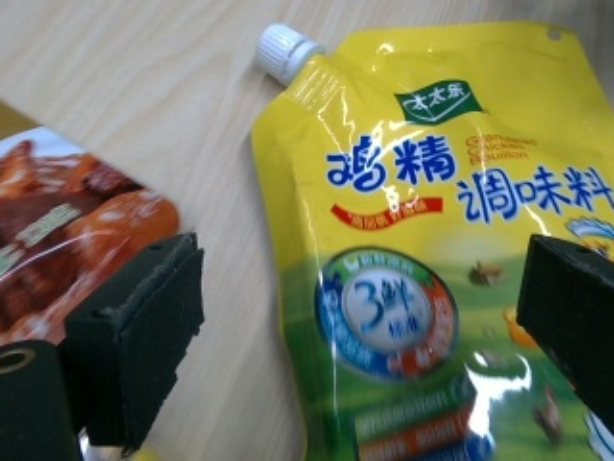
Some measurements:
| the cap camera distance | 169 millimetres |
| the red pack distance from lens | 136 millimetres |
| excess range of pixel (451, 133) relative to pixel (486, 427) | 50 millimetres |
